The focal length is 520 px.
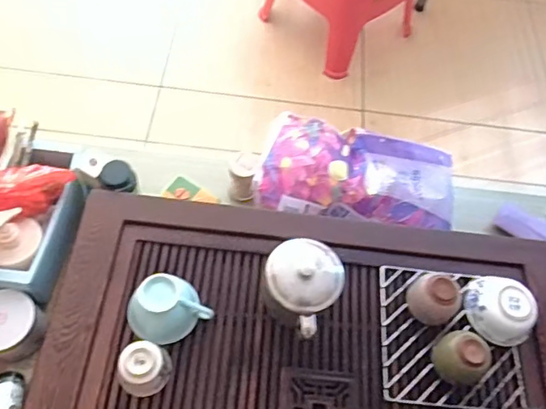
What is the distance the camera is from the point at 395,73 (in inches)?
60.93

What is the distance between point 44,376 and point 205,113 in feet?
3.194

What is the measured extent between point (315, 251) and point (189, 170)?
0.337 metres

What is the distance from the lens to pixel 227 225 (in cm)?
76.6

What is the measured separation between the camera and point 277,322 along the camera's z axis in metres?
0.708

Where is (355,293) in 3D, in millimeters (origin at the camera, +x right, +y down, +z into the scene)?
(116, 125, 734)

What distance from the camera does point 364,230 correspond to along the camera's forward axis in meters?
0.786

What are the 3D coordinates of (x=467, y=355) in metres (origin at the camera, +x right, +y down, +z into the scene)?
(0.235, 0.181, 0.632)

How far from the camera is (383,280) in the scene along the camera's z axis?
73.9 cm

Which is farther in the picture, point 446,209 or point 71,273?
point 446,209

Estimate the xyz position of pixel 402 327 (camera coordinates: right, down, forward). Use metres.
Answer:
(0.177, 0.167, 0.712)

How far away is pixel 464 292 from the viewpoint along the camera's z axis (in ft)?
2.412

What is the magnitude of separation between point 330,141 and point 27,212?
45.8cm

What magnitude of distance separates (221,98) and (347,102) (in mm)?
370

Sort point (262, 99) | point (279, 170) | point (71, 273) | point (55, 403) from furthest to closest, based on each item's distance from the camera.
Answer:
1. point (262, 99)
2. point (279, 170)
3. point (71, 273)
4. point (55, 403)

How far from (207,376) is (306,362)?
13.0 cm

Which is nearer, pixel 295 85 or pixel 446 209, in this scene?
pixel 446 209

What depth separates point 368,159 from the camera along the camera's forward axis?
0.839m

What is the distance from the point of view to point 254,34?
161.5cm

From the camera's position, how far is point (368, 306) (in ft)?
2.371

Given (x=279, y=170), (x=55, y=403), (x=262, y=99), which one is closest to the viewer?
(x=55, y=403)

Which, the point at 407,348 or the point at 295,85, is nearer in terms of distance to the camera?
the point at 407,348

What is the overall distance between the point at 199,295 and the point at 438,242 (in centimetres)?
37.0
